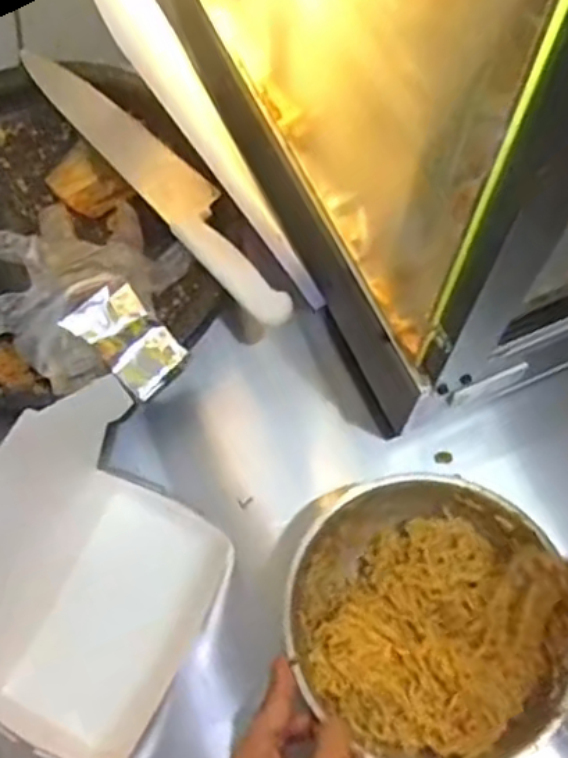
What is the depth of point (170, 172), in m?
0.677
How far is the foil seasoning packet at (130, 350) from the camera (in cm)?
63.1
